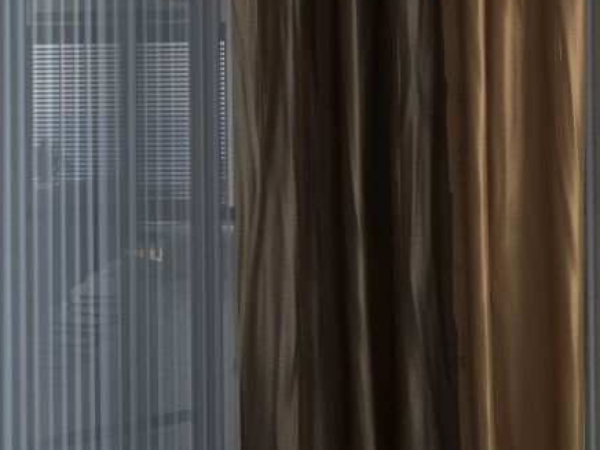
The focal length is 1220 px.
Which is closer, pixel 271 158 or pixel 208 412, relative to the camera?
pixel 271 158

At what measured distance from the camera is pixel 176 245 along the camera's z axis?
2.25 meters

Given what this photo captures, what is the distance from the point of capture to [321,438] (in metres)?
2.18

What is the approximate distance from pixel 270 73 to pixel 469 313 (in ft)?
1.76

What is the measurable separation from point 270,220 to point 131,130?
1.09ft

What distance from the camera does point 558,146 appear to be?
215 centimetres

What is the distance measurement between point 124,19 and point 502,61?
690 millimetres

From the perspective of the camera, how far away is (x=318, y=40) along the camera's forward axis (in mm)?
2159

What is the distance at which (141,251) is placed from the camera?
2.28 m

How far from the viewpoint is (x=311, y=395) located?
7.12ft

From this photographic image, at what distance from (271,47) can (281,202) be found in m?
0.27

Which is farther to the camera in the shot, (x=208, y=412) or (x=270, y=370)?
(x=208, y=412)

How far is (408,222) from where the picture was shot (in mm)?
2172

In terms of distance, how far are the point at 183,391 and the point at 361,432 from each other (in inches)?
13.9

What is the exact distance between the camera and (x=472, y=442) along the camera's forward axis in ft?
7.25

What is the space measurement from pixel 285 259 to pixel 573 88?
0.57m

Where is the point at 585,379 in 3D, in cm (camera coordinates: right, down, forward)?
(50, 27, 227)

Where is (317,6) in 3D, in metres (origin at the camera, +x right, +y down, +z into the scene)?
(0.03, -0.39, 2.15)

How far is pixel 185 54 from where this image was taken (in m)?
2.22

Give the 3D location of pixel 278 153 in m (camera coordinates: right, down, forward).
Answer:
(-0.04, -0.12, 2.11)
